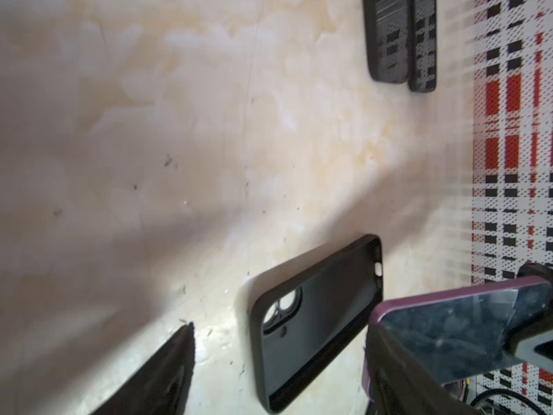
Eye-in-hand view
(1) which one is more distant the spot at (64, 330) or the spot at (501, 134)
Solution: the spot at (501, 134)
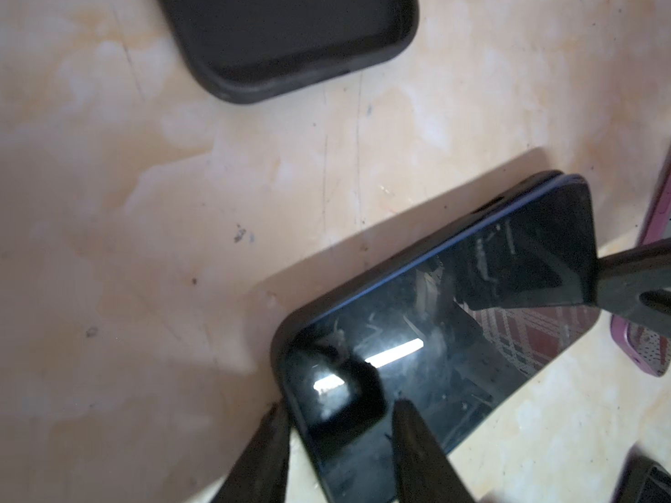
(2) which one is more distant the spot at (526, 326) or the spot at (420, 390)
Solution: the spot at (526, 326)
